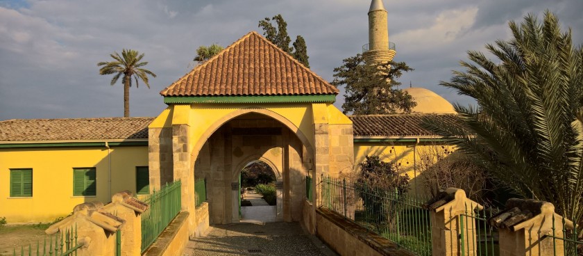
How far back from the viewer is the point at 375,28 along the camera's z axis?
36.3 meters

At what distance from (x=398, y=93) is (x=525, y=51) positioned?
2461 centimetres

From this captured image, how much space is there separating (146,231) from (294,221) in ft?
36.1

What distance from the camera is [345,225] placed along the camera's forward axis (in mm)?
10227

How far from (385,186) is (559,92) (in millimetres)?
6722

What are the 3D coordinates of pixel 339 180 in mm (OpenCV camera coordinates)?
(1344, 1460, 13664)

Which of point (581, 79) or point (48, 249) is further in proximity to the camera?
point (48, 249)

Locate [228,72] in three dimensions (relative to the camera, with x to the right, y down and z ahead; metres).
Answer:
(-1.96, -1.72, 15.27)

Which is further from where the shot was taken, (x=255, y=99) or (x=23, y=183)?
(x=23, y=183)

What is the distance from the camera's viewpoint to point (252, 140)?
19312 mm

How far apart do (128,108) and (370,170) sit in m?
23.0

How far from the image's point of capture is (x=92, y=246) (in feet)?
16.2

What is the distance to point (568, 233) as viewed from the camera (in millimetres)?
7531

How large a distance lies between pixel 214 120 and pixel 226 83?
3.87ft

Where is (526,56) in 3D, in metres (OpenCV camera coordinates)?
(3.90, -1.18, 8.13)

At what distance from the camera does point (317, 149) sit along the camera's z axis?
45.1 ft

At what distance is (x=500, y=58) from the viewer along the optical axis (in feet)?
32.2

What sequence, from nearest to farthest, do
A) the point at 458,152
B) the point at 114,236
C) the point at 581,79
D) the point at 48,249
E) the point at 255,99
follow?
1. the point at 114,236
2. the point at 581,79
3. the point at 48,249
4. the point at 255,99
5. the point at 458,152

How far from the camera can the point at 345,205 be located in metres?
11.1

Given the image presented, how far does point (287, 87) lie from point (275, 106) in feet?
2.23

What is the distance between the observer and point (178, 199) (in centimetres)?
1295

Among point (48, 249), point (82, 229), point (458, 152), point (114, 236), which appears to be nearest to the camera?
point (82, 229)
